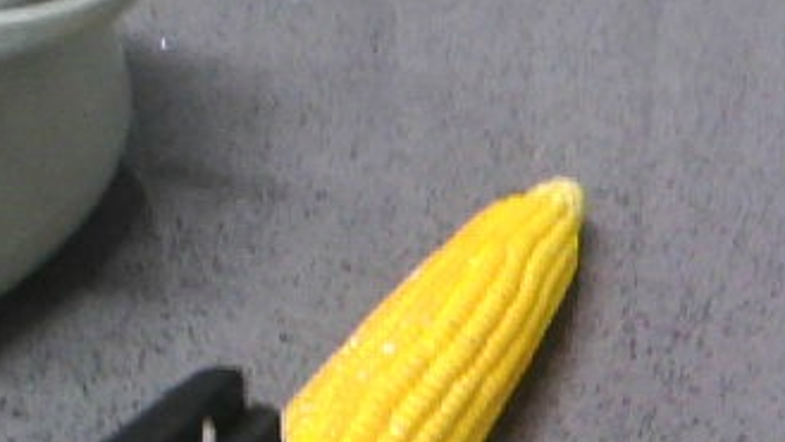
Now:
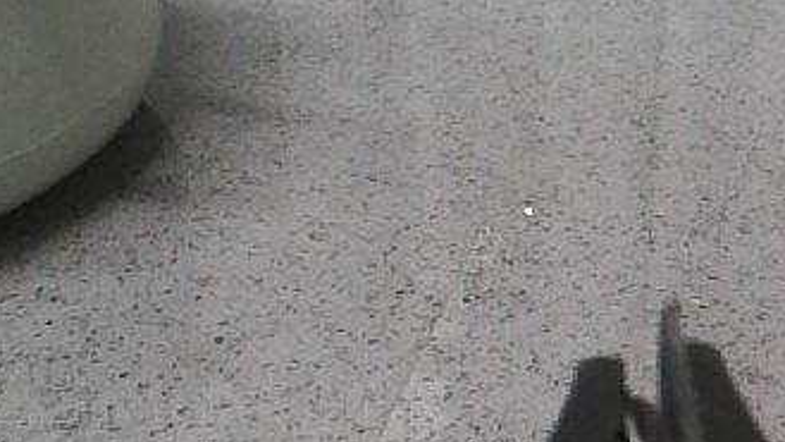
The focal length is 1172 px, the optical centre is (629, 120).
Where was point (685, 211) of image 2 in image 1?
[668, 308]
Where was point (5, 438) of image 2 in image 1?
out of view
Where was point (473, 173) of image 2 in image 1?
hidden
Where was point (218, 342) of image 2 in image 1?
out of view
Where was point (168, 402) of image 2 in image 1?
out of view
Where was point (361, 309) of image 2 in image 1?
hidden
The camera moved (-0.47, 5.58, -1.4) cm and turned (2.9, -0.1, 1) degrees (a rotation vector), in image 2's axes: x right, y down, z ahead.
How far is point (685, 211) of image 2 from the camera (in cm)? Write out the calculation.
Same point in image 1: (668, 308)
Lens distortion: small
With the camera's turn undone = (668, 308) rotated by (-2.9, 0.1, -1) degrees = (674, 369)
Disparity in y = 369 - 211 = 158 px
Pixels from centre = 369 - 120 = 249 px
Depth = (focal length × move down - pixels from centre × move ahead) / disparity = (1172 × 5.58 - 249 × (-1.4)) / 158 = (6539.76 - (-348.6)) / 158 = 6888.36 / 158 = 43.6 cm
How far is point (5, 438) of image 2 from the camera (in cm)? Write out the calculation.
Same point in image 1: out of view, so can't triangulate
Estimated depth ≈ 32.5 cm
